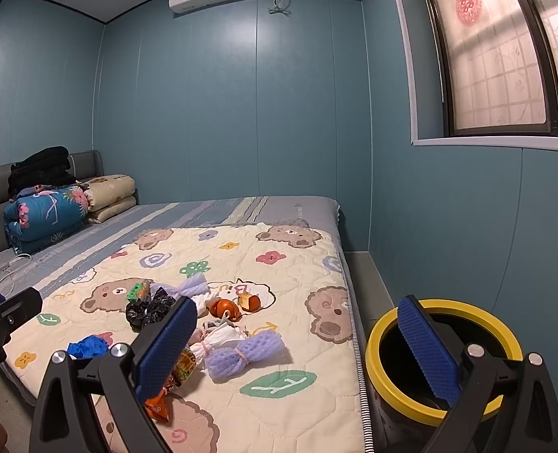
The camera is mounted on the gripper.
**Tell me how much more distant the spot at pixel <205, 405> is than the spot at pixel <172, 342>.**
approx. 17.7 cm

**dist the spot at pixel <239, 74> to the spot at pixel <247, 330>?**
approx. 189.9 cm

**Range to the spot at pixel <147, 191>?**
approx. 209.6 cm

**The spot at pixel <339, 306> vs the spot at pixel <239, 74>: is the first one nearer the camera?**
yes

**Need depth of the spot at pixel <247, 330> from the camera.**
approx. 43.5 cm

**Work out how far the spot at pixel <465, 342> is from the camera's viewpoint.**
approx. 34.3 cm

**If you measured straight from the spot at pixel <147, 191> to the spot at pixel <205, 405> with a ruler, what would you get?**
approx. 222.7 cm

